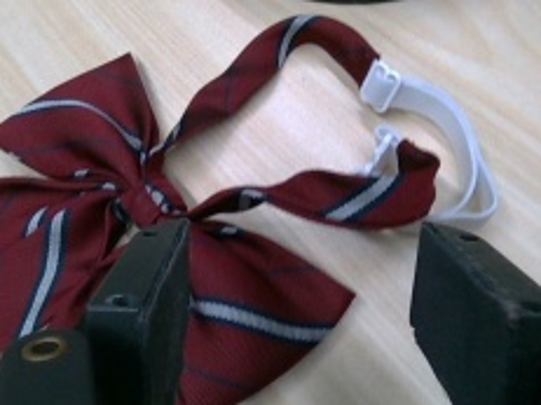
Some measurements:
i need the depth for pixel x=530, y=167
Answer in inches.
Estimated at 6.8in.
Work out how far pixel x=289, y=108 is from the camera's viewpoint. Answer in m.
It's roughly 0.185m from the lens.
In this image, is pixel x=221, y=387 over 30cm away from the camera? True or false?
False
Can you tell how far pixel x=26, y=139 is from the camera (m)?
Estimated at 0.172m.
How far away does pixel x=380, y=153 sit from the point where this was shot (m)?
0.168m.
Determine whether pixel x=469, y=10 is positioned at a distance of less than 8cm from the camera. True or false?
False
